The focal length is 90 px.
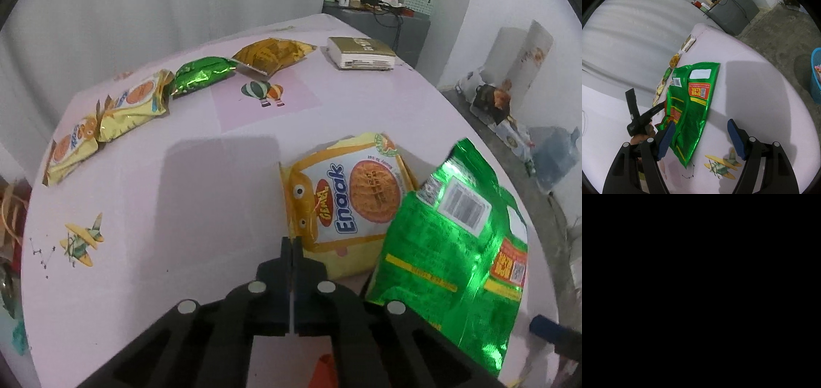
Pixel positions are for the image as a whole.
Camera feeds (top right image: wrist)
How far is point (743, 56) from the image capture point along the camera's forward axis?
0.133 m

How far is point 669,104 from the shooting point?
25.9 cm

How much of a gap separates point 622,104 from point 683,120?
4.305 feet

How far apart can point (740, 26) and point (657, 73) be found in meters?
1.143

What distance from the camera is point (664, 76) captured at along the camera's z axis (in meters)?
0.453

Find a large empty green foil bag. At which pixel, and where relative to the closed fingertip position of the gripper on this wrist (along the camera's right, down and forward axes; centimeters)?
(692, 104), offset (-1.7, -2.4, 5.5)

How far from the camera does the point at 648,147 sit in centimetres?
6.3

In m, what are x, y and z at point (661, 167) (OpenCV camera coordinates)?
(-0.161, 0.285, 0.274)

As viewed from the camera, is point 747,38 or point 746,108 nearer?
point 746,108

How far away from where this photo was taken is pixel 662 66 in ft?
3.300

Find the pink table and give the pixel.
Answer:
[754,97]

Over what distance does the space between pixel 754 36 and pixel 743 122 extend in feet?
2.942

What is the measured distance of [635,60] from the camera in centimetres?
82.6

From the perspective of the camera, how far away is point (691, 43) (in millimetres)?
322

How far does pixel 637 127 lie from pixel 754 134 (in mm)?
236

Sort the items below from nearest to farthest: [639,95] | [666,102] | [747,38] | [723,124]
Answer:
[723,124] → [666,102] → [747,38] → [639,95]

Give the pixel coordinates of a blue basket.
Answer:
(814, 74)

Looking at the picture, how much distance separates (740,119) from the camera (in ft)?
0.360

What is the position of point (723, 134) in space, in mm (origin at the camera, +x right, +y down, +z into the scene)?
(33, 51, 123)

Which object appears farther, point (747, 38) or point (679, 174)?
point (747, 38)
